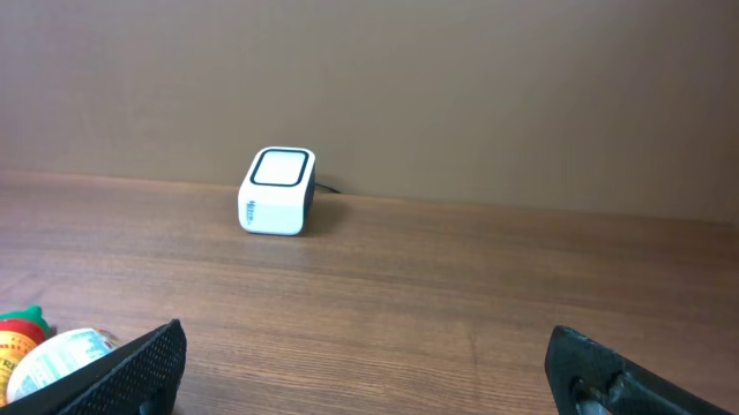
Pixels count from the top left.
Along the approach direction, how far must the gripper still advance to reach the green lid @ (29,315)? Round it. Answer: 17 cm.
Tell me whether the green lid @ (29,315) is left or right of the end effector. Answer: Left.
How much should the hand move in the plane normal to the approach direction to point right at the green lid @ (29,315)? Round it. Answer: Left: 28 cm; down: 14 cm.
